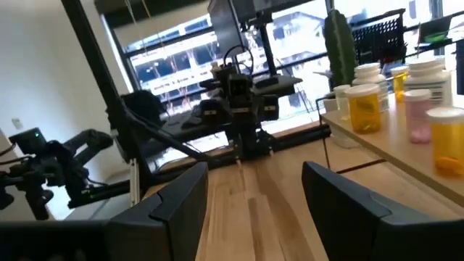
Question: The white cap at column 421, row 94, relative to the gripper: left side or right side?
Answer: Right

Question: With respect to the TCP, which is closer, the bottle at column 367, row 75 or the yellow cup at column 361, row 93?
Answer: The yellow cup

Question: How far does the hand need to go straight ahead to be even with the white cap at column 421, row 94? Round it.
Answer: Around 17 cm

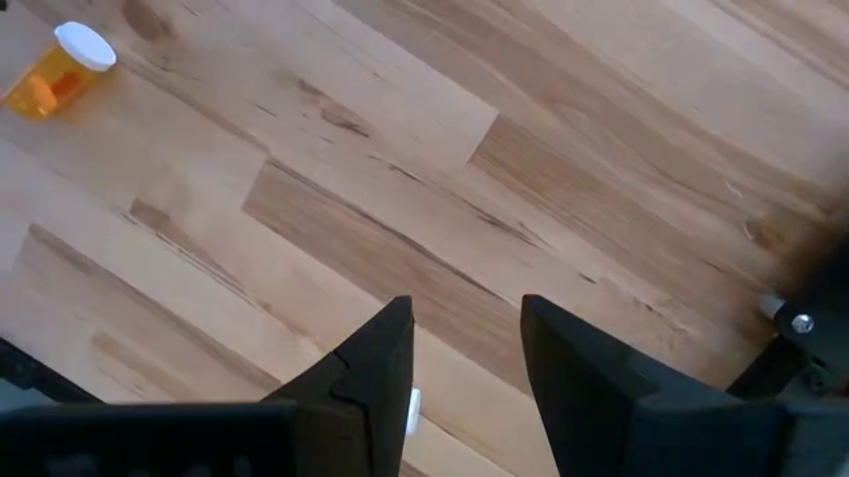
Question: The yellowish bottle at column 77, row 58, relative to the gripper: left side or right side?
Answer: Left

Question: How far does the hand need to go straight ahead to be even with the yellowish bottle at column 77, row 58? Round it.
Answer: Around 16 cm

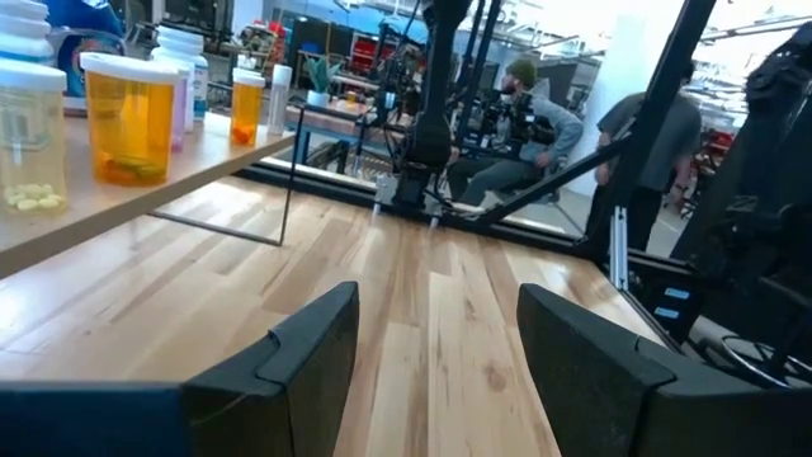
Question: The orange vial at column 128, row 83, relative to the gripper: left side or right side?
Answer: Left

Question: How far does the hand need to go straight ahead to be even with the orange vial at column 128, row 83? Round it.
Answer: Around 13 cm

